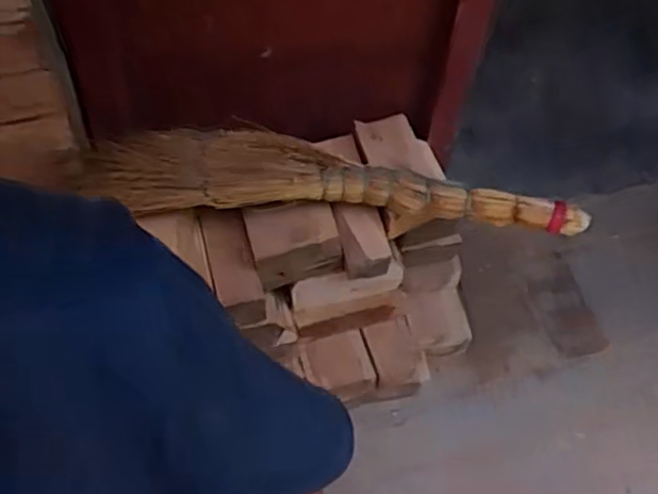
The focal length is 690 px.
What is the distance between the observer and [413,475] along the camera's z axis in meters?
1.171

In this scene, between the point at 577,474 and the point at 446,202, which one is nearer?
the point at 446,202

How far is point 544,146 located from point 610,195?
0.183 m

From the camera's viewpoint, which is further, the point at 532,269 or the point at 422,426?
the point at 532,269

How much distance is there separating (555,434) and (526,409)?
6.3cm

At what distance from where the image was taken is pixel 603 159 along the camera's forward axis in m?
1.586

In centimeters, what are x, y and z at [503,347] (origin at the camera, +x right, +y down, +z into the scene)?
(32.5, 18.8, 129.1)

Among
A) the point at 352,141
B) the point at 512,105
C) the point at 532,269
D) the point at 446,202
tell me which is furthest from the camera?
the point at 512,105

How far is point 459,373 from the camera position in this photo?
49.73 inches

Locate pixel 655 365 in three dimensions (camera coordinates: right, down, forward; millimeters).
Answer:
(611, 222, 1295)

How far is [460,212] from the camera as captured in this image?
0.963 metres

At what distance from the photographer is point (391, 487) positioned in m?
1.151

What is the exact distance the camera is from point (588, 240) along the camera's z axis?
1.482 m

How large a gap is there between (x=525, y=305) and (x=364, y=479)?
461 mm

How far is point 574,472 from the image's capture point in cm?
118.3

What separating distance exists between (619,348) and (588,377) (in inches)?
3.99

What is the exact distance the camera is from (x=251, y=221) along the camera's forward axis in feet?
3.186

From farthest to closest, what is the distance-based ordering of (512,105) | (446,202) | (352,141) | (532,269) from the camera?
(512,105) → (532,269) → (352,141) → (446,202)

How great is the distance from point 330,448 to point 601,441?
0.960 meters

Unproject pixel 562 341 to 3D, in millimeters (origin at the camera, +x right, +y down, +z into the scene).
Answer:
(443, 179, 1310)

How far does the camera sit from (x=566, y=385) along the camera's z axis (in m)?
1.261

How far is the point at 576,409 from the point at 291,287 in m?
0.591

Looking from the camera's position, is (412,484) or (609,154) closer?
(412,484)
